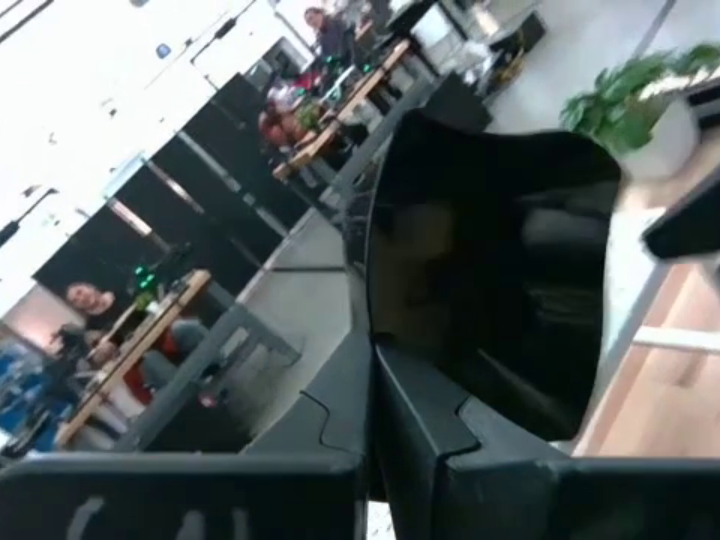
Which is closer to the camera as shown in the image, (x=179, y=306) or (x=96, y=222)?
(x=179, y=306)

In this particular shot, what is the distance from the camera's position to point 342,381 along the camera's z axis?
7.9cm

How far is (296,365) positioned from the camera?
3.179m

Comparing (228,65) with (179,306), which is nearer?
(179,306)

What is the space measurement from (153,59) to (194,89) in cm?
36.0

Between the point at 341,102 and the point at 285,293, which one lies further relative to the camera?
the point at 285,293

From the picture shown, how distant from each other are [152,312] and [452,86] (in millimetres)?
2633

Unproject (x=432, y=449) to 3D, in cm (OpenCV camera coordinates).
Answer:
(0.9, 2.3, 6.4)

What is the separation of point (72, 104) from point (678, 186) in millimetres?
3949

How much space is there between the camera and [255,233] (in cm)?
434.5

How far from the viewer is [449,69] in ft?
12.176

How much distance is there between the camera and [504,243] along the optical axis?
0.147 meters

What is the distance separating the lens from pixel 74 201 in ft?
11.034

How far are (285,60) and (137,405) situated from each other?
2.948m

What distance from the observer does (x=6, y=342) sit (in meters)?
3.166

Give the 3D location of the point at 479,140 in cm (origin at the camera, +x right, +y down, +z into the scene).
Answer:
(3.2, -3.5, 13.3)

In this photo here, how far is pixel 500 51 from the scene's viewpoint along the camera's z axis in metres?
4.097
